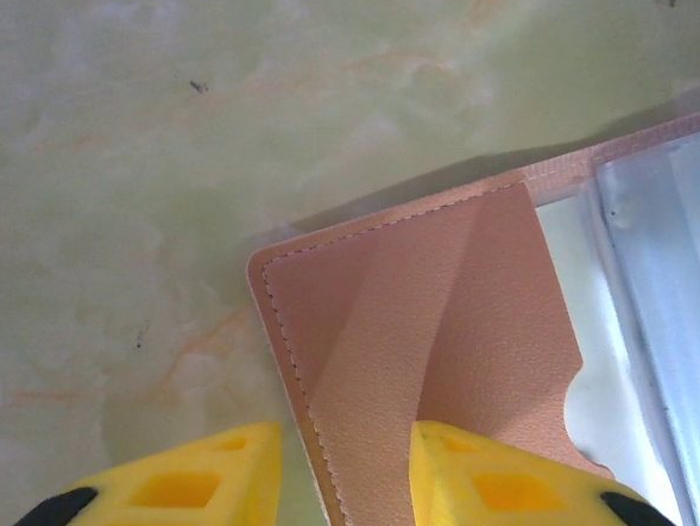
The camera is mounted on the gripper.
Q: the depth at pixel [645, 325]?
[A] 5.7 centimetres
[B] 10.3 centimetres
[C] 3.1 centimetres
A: [B] 10.3 centimetres
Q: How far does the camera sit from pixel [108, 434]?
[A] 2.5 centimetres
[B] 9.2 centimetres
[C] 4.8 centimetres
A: [B] 9.2 centimetres
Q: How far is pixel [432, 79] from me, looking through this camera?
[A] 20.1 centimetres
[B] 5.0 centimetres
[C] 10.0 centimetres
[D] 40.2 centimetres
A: [C] 10.0 centimetres
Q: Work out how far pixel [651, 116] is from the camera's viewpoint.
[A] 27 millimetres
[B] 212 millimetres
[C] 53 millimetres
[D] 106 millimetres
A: [D] 106 millimetres
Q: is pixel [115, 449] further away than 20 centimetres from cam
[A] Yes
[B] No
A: [B] No
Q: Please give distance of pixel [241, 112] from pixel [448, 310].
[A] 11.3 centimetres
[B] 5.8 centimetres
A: [B] 5.8 centimetres
